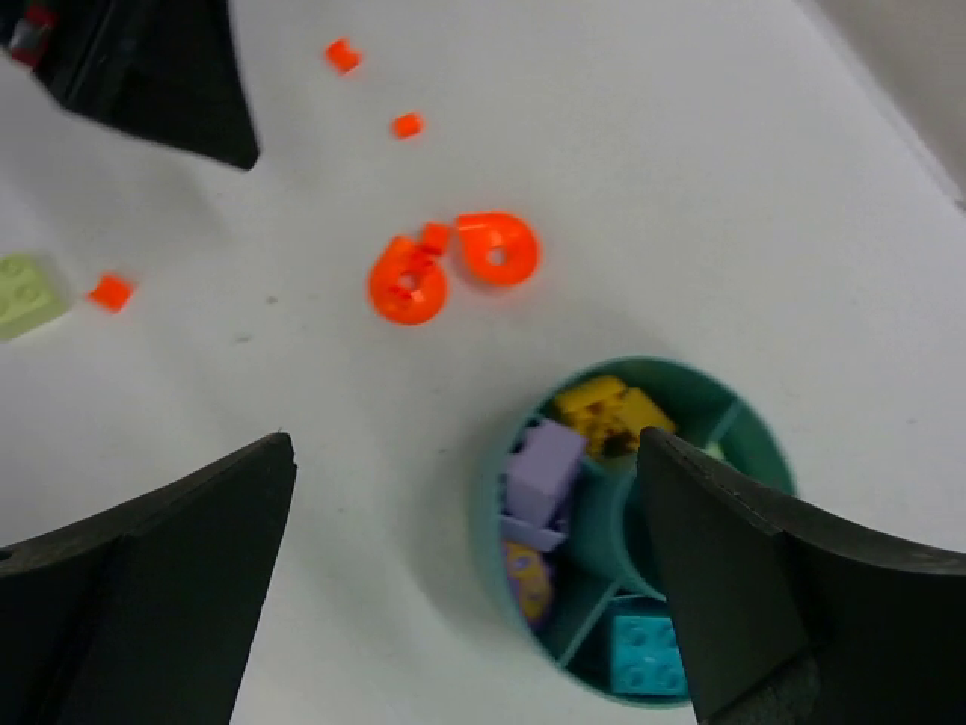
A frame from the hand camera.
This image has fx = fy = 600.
The approach depth from the fingertips to the small orange brick near (408, 124) is about 0.280 m.
In the photo, the small orange brick near (408, 124) is found to the left of the gripper.
To line the gripper up with the pale green square brick near (32, 302), it needs to move 0.221 m to the left.
With respect to the fingers, the purple brick near (541, 472) is located on the right.
